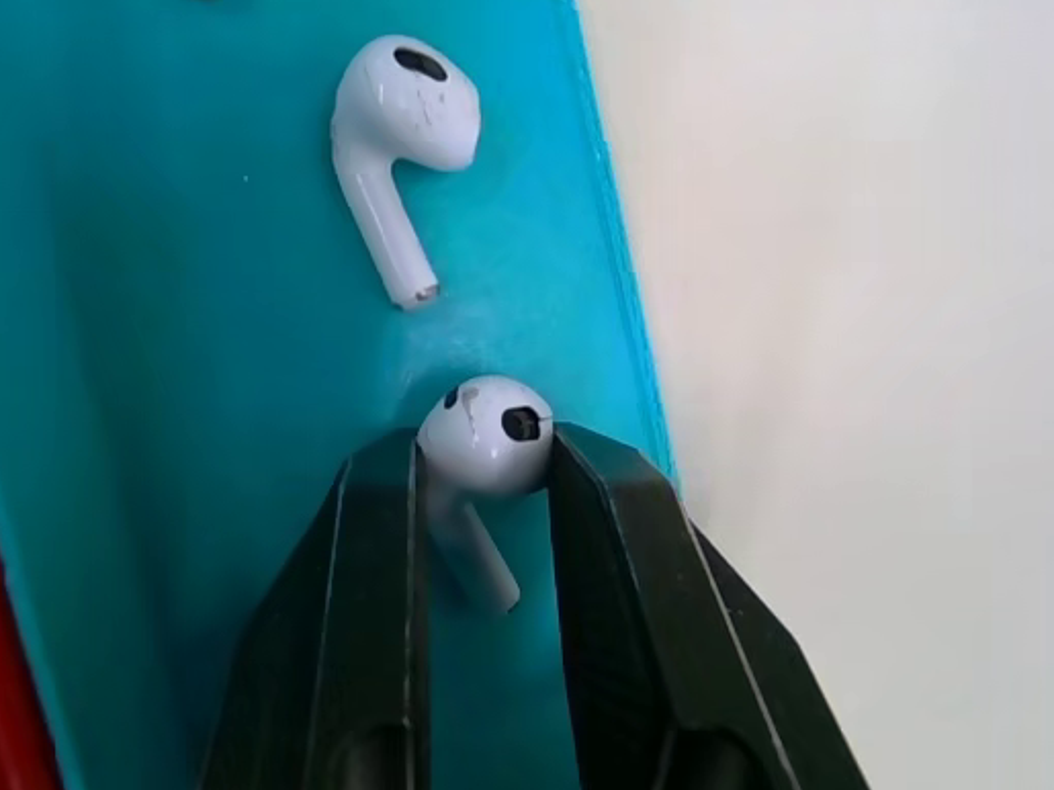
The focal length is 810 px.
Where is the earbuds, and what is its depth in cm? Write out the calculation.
Pixel: (402, 134)
Endpoints: (370, 251), (427, 46)
Size in pixels = √((427 - 370)² + (251 - 46)²) = 213 px
Actual size ≈ 2.6 cm
Depth = focal length · actual size / size in pixels = 810 · 2.6 / 213 = 9.9 cm
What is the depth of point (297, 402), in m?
0.110
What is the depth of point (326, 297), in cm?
11.0
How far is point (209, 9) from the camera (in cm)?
10.7
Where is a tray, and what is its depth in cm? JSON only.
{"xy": [164, 350], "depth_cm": 10.5}
